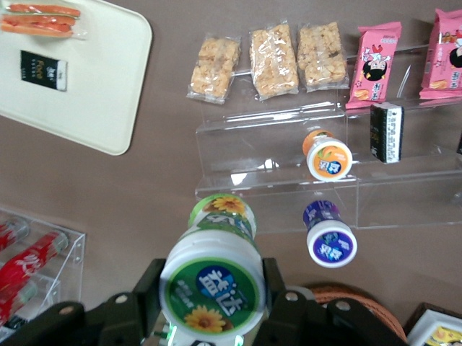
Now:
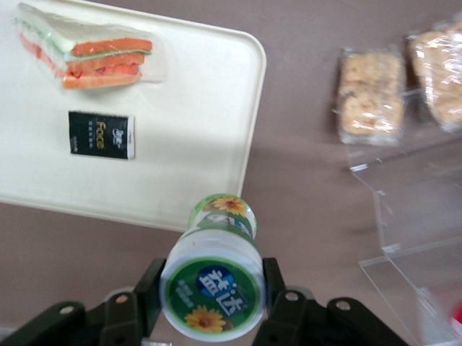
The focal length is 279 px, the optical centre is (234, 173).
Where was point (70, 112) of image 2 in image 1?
[22, 51]
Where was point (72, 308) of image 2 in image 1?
on the gripper
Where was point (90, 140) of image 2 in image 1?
[33, 72]
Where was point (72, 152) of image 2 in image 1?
[22, 78]
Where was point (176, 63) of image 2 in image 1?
[95, 28]
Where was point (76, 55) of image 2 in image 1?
[12, 11]
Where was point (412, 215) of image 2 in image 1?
[256, 166]
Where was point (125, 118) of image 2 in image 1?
[57, 61]
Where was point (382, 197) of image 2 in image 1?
[234, 148]
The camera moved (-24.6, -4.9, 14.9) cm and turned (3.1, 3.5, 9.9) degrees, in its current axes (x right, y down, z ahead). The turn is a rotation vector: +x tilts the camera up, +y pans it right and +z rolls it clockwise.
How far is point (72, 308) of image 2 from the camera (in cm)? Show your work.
Match in image 1: it moves with the camera, so can't triangulate
Depth ≈ 10.0 cm
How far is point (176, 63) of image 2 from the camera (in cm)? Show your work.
Match in image 1: (95, 28)
Lens distortion: small
Without the rotation = (95, 28) rotated by (-3.1, -3.5, -9.9) degrees = (55, 69)
Parallax in x = 55 − 176 = -121 px
Pixels from centre = 55 − 234 = -179 px
Depth = (focal length × move right − pixels from centre × move ahead) ÷ parallax = (279 × (-24.6) − (-179) × 14.9) ÷ (-121) = (-6863.4 − (-2667.1)) ÷ (-121) = -4196.3 ÷ (-121) = 34.7 cm
